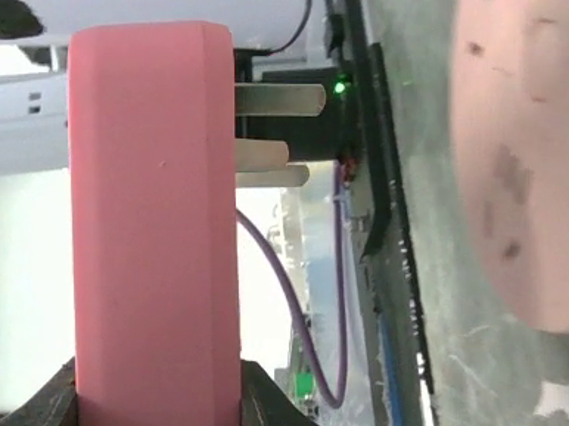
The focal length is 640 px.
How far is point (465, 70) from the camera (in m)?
0.154
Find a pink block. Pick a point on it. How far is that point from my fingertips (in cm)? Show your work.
Where the fingertips would meet: at (172, 369), depth: about 14.9 cm
Pink block: at (148, 70), depth: about 11.3 cm
Ahead = object depth - fingertip depth = 11.3 - 14.9 = -3.6 cm
Right of the fingertips: about -0.3 cm
Down from the fingertips: about -5.8 cm
Straight-line distance = sqrt(ahead^2 + right^2 + down^2) = sqrt((-3.6)^2 + (-0.3)^2 + (-5.8)^2) = 6.8 cm
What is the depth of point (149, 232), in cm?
11.3
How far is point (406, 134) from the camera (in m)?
0.329
